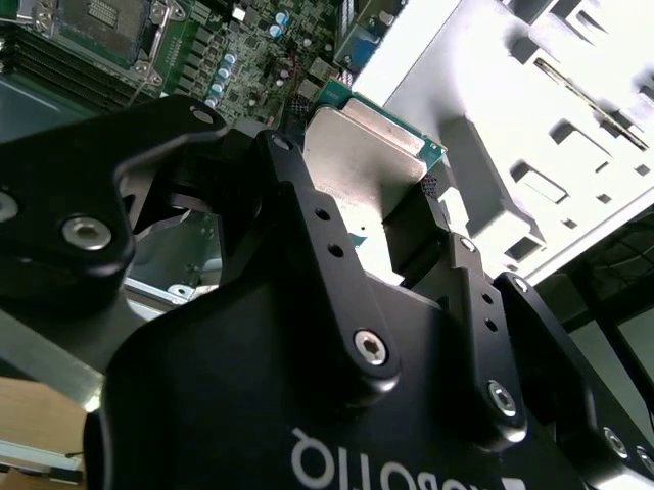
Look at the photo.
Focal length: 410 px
Operator: Determine whether the cpu located at (373, 168) is located at a distance greater than 2 in from the camera.
[A] Yes [B] No
Robot: [A] Yes
Operator: How far apart are the cpu located at (373, 168) and point (197, 141) in real space, point to point?
[A] 2.6 in [B] 1.2 in
Robot: [A] 2.6 in
Operator: Does point (375, 426) lie beyond 1 in of the camera?
[A] Yes [B] No
Robot: [A] Yes
Operator: Could you estimate how far point (560, 139) is from the camera?
[A] 6.4 in [B] 13.9 in
Robot: [B] 13.9 in
Operator: Determine whether point (56, 421) is positioned farther from the camera than point (134, 191).
[A] Yes [B] No
Robot: [A] Yes
Operator: For this image, is point (353, 251) less than 5 in away from the camera?
[A] Yes [B] No
Robot: [A] Yes
Operator: depth check: point (536, 214) vs point (197, 141), which is farther
[A] point (536, 214) [B] point (197, 141)
Robot: [A] point (536, 214)
